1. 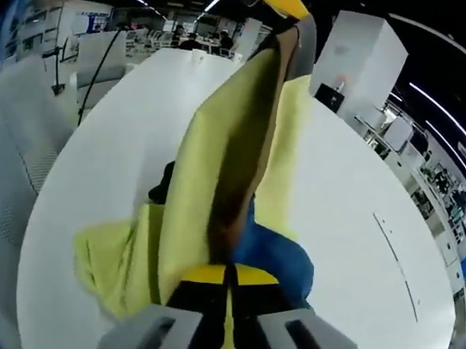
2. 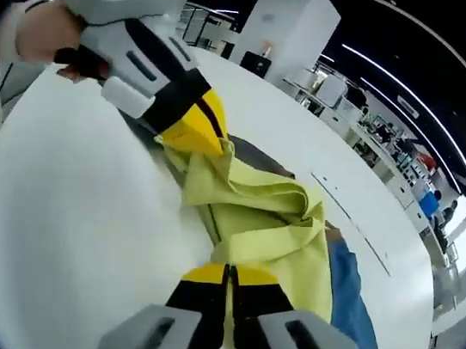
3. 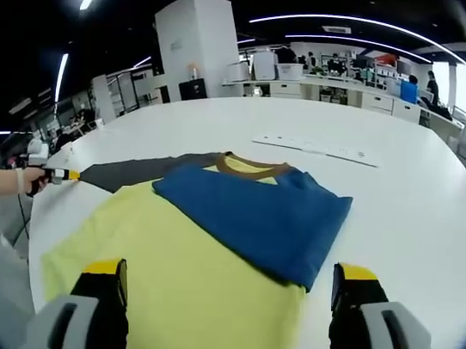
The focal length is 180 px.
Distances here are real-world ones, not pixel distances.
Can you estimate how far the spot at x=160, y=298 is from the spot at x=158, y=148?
roughly 41.4cm

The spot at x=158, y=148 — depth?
roughly 47.5cm

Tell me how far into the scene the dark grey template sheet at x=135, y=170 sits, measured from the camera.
roughly 37.6cm

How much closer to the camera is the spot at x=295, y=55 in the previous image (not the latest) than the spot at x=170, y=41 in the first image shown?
172.8cm

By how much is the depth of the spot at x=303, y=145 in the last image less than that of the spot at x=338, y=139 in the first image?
18.9cm

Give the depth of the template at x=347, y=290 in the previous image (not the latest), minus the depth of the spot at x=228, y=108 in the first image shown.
4.9cm

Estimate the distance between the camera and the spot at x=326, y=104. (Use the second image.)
roughly 189.8cm

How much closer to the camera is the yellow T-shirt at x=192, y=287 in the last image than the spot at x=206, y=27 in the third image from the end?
413.6cm

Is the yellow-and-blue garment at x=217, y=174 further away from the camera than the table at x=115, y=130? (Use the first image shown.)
nope

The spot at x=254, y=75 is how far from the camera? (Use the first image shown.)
roughly 10.2cm

